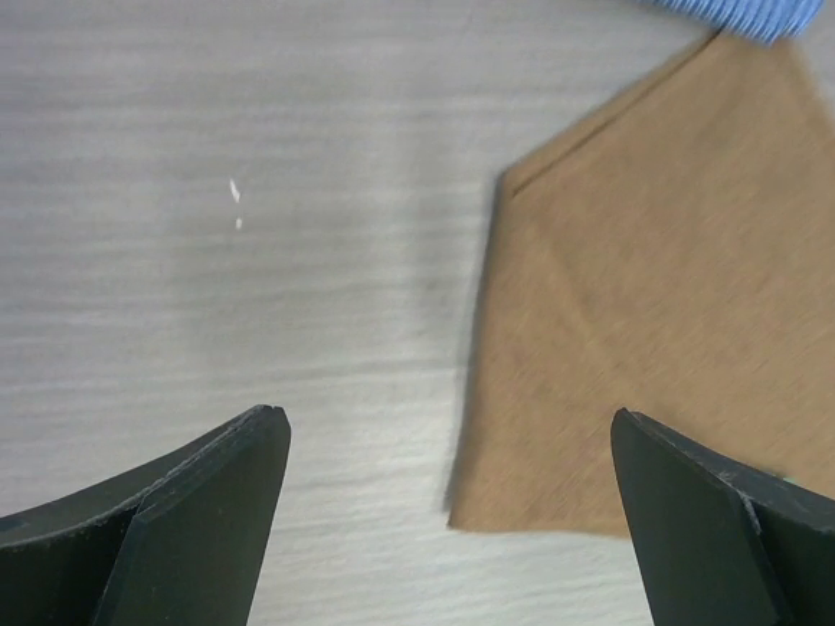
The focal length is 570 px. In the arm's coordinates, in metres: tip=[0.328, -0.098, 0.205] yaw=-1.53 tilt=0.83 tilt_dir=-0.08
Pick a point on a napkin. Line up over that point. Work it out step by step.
Napkin: at (677, 288)
Where the gripper would land: (410, 362)
Error right in the picture ≈ 0.165 m
Error up in the picture ≈ 0.045 m
Picture right, in the arm's axes = (cos(yaw), sin(yaw)) = (cos(-1.53), sin(-1.53)) = (0.041, -0.999)
Picture up, in the arm's axes = (-sin(yaw), cos(yaw)) = (0.999, 0.041)
Move = error right × picture right + error up × picture up = 0.165 × (0.041, -0.999) + 0.045 × (0.999, 0.041) = (0.052, -0.163) m
New position = tip + move = (0.328, -0.098) + (0.052, -0.163) = (0.380, -0.261) m
Length of the move = √(0.052² + (-0.163)²) = 0.171 m
Lined up before the move (within 0.02 m)? 0.171 ≥ 0.02, so no
